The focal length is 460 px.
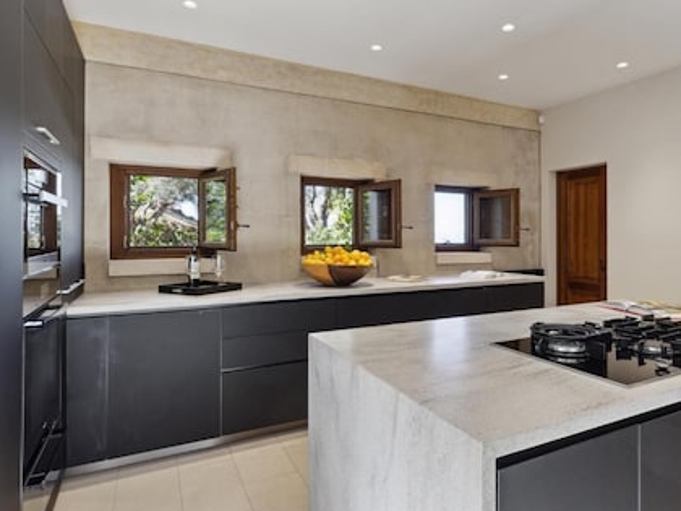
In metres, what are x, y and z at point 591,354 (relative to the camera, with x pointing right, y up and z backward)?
(0.79, -0.31, -1.39)

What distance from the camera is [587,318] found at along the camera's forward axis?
6.57ft

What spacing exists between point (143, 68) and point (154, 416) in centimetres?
244

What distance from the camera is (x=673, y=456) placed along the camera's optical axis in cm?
111

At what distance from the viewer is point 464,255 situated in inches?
195

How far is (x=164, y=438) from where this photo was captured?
290cm

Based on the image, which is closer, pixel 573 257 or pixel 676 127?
pixel 676 127

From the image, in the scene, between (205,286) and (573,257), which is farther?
(573,257)

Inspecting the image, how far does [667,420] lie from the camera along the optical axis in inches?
43.3

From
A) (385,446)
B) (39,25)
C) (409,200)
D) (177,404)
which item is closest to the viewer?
(385,446)

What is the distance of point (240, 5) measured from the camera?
3.09 meters

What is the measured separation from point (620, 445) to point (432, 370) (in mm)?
492

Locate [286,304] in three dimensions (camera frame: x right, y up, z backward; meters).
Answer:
(-0.35, -0.32, -3.19)

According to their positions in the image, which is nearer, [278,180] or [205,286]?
[205,286]

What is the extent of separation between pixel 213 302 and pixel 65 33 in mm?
1744

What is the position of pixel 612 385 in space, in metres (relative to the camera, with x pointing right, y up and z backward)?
(0.69, -0.33, -1.11)

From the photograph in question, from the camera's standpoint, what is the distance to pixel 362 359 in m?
1.43

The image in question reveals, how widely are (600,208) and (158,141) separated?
4.37 metres

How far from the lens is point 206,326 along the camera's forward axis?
9.72 feet

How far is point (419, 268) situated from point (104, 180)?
2.86 meters

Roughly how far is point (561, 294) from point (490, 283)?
6.37 feet

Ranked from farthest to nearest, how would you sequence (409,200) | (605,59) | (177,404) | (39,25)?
(409,200) > (605,59) > (177,404) > (39,25)

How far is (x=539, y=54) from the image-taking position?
3704 mm
